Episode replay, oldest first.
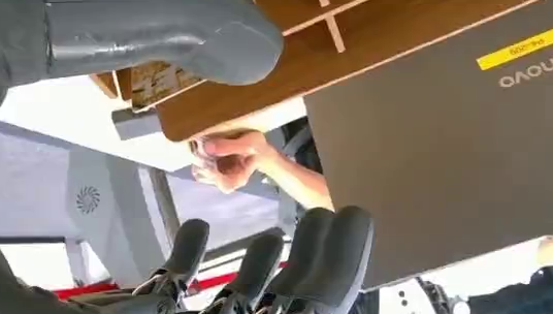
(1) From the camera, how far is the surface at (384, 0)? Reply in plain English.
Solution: 8.7 inches, roughly.
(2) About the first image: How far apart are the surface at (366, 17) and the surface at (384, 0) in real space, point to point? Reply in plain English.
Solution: About 0.5 inches, straight-line.
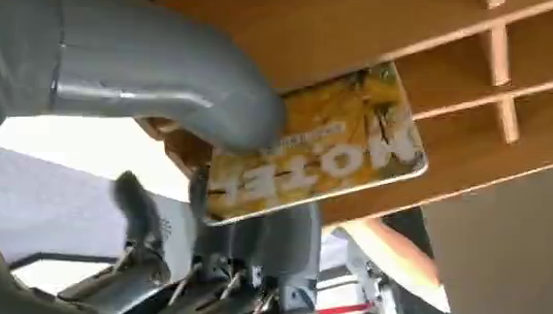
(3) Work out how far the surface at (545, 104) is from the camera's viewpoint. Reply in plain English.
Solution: About 6.5 inches.
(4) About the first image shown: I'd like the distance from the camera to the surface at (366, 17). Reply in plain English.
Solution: Roughly 8.7 inches.
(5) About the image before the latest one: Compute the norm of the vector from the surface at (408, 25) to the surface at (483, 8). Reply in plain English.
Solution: 1.3 inches
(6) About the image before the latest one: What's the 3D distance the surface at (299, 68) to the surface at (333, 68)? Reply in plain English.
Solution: Roughly 0.7 inches in a straight line.
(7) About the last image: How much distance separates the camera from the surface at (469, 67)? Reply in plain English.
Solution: Its depth is about 6.1 inches.
